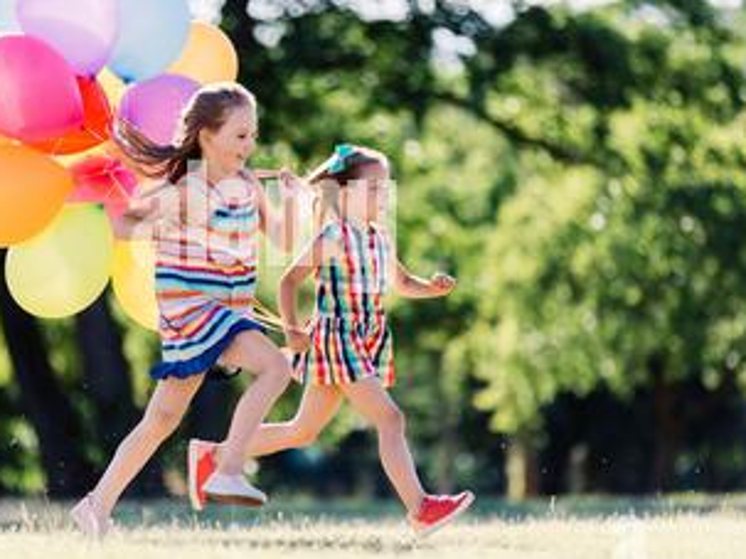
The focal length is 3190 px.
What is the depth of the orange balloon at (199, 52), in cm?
1470.1
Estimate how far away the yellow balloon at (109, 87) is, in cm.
1410.8
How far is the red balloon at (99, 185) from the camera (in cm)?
1344.2
